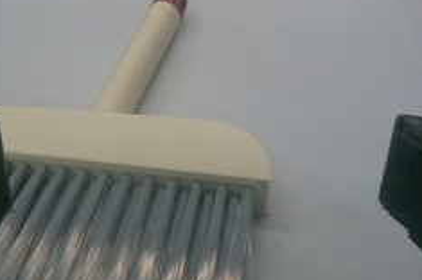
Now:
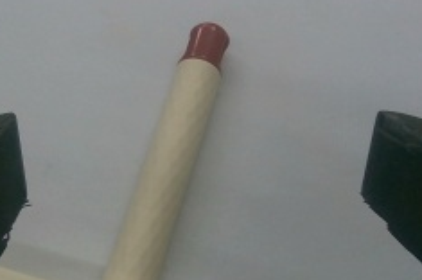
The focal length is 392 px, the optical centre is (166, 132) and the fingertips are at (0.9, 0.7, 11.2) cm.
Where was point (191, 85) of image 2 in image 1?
[157, 19]
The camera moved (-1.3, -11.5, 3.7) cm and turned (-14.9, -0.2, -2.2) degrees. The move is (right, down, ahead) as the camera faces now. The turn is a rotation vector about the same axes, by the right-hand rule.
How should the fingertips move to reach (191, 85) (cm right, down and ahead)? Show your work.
Match in image 1: (157, 19)
Lens distortion: small
Corrected for the turn = (157, 19) rotated by (14.9, 0.2, 2.2) degrees = (164, -104)
Disparity in y = -104 - 85 = -189 px
Pixels from centre = -104 - 132 = -236 px
Depth = (focal length * move down - pixels from centre * move ahead) / disparity = (392 * (-11.5) - (-236) * 3.7) / (-189) = (-4508 - (-873.2)) / (-189) = -3634.8 / (-189) = 19.2 cm
Right of the camera = (x - centre x) * depth / focal length = (191 - 166) * 19.2 / 392 = 1.2 cm
Down from the camera = (y - centre y) * depth / focal length = (85 - 132) * 19.2 / 392 = -2.3 cm
Offset = (right, down, depth) - fingertips = (1.2, -2.3, 19.2) - (0.9, 0.7, 11.2) = (0.3, -3.0, 8.0) cm
If I closed now, would that point be between the fingertips? no
